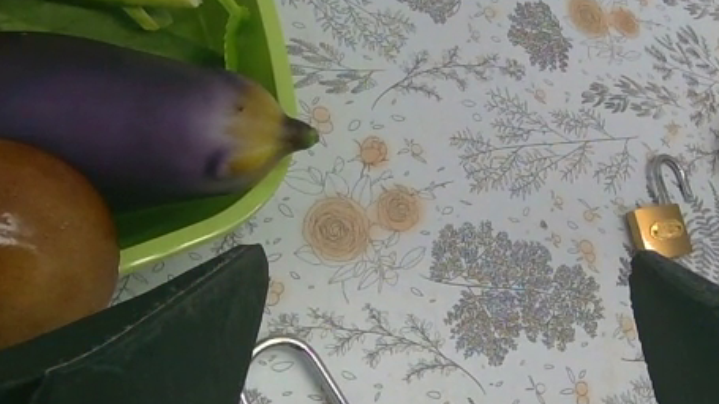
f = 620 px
<question>If the brass padlock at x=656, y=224 shifted slightly left in the frame, would the horizontal distance between the brass padlock and the purple eggplant shrink?
(1) no
(2) yes</question>
<answer>(2)</answer>
<question>If you scanned the image starting at its right edge, which would you reach last, the brass padlock or the purple eggplant?
(1) the purple eggplant
(2) the brass padlock</question>
<answer>(1)</answer>
<question>If someone viewed this photo upside down, would the purple eggplant look higher than the brass padlock to them?
(1) yes
(2) no</question>
<answer>(2)</answer>
<question>If the brass padlock were picked up and set down right beside the purple eggplant, would it have moved mostly away from the camera or toward the camera?
(1) toward the camera
(2) away from the camera</question>
<answer>(1)</answer>
